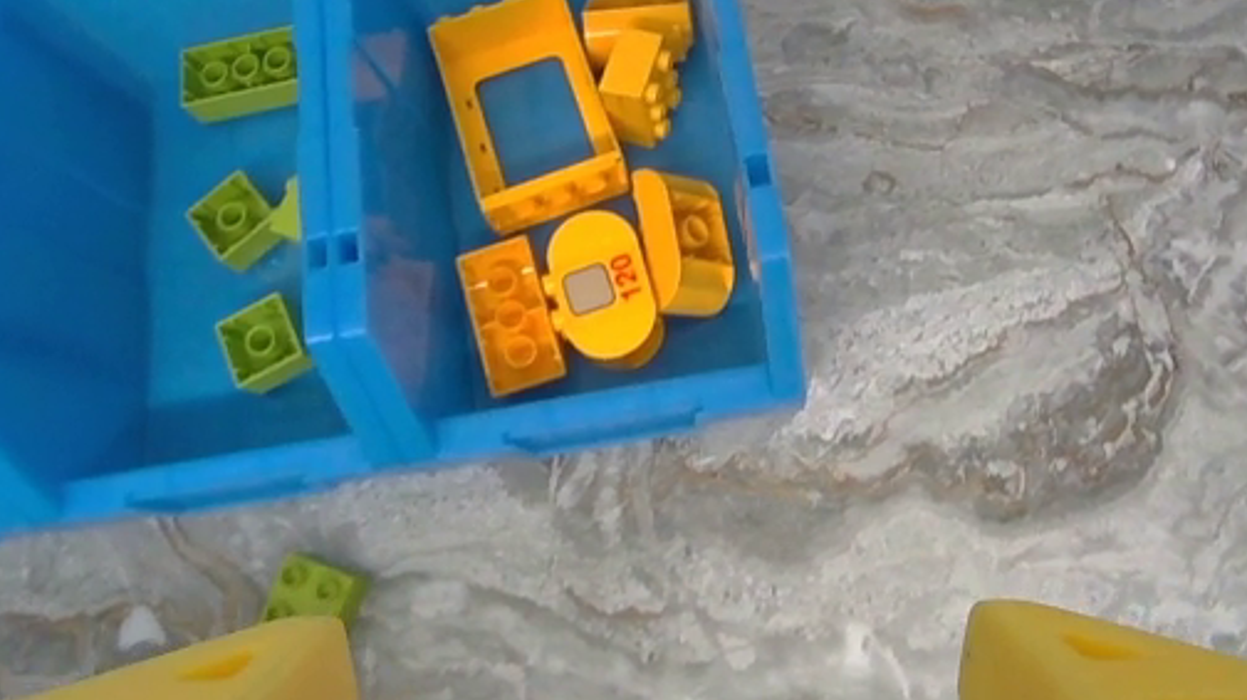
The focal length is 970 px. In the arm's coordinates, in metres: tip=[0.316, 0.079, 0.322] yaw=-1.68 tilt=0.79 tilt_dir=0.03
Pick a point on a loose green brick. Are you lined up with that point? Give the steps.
Loose green brick: at (315, 589)
Going straight down, the gripper lands at: (767, 635)
Error right in the image ≈ -0.178 m
Error up in the image ≈ 0.021 m
Image right, in the arm's axes = (cos(yaw), sin(yaw)) = (cos(-1.68), sin(-1.68)) = (-0.109, -0.994)
Image up, in the arm's axes = (-sin(yaw), cos(yaw)) = (0.994, -0.109)
Move = error right × image right + error up × image up = -0.178 × (-0.109, -0.994) + 0.021 × (0.994, -0.109) = (0.040, 0.175) m
Target = tip + move = (0.316, 0.079) + (0.040, 0.175) = (0.356, 0.254) m
Distance to move = √(0.040² + 0.175²) = 0.180 m
Lined up (within 0.02 m)? 0.180 ≥ 0.02, so no
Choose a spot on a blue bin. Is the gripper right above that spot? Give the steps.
Blue bin: at (597, 414)
Going straight down, the gripper lands at: (767, 635)
Error right in the image ≈ -0.056 m
Error up in the image ≈ 0.079 m
Image right, in the arm's axes = (cos(yaw), sin(yaw)) = (cos(-1.68), sin(-1.68)) = (-0.109, -0.994)
Image up, in the arm's axes = (-sin(yaw), cos(yaw)) = (0.994, -0.109)
Move = error right × image right + error up × image up = -0.056 × (-0.109, -0.994) + 0.079 × (0.994, -0.109) = (0.085, 0.047) m
Target = tip + move = (0.316, 0.079) + (0.085, 0.047) = (0.401, 0.126) m
Distance to move = √(0.085² + 0.047²) = 0.097 m
Lined up (within 0.02 m)? 0.097 ≥ 0.02, so no
